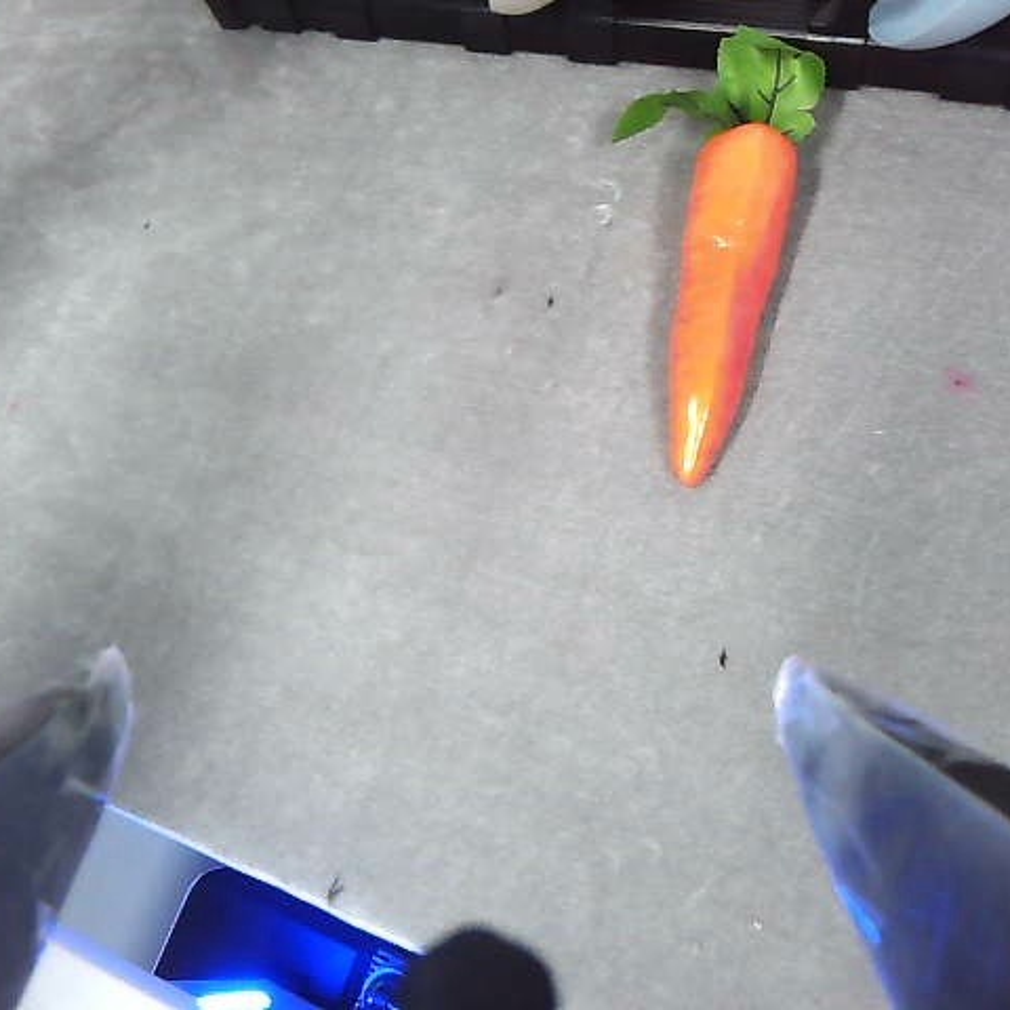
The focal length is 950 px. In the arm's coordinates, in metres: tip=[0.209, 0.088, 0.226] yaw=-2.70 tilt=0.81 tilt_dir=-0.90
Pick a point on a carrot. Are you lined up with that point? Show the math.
Carrot: pixel (729, 295)
Going straight down, the gripper lands at: (599, 825)
Error right in the picture ≈ 0.060 m
Error up in the picture ≈ 0.179 m
Picture right, in the arm's axes = (cos(yaw), sin(yaw)) = (cos(-2.70), sin(-2.70)) = (-0.904, -0.427)
Picture up, in the arm's axes = (-sin(yaw), cos(yaw)) = (0.427, -0.904)
Move = error right × picture right + error up × picture up = 0.060 × (-0.904, -0.427) + 0.179 × (0.427, -0.904) = (0.022, -0.187) m
New position = tip + move = (0.209, 0.088) + (0.022, -0.187) = (0.231, -0.099) m
Length of the move = √(0.022² + (-0.187)²) = 0.188 m
Lined up (within 0.02 m)? 0.188 ≥ 0.02, so no
